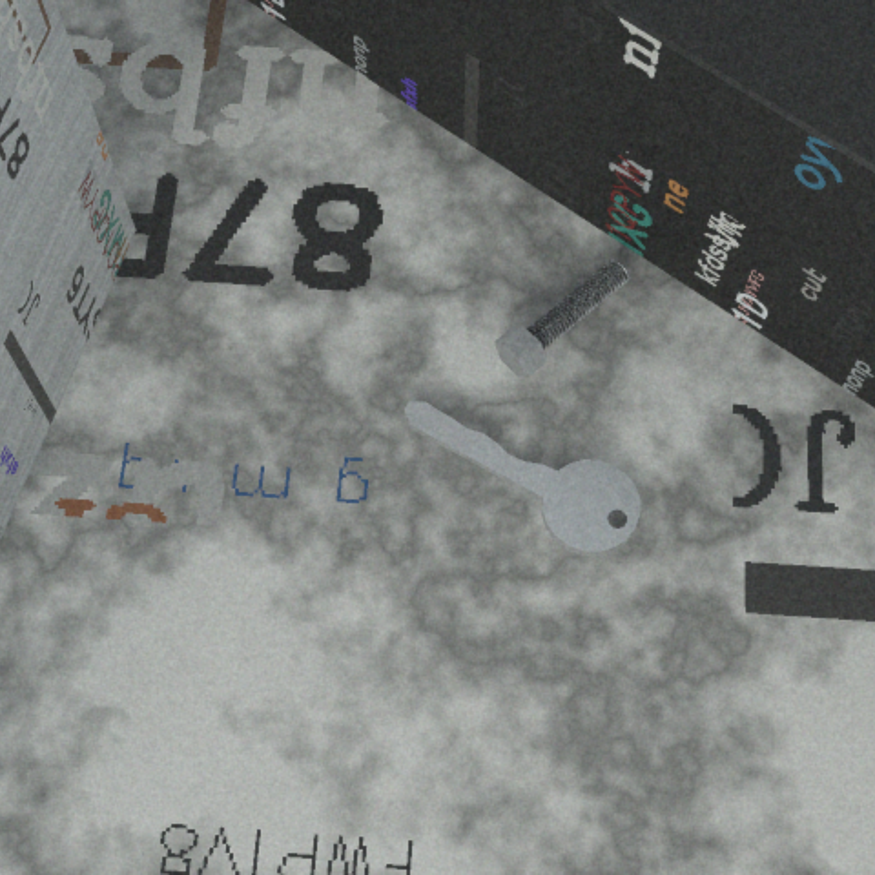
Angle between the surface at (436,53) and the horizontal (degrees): 90
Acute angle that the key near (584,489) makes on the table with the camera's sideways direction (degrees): 22
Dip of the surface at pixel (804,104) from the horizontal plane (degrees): 0
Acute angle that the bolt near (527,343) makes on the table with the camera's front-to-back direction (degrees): 48
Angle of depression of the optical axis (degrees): 67
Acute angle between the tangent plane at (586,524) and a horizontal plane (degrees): 0
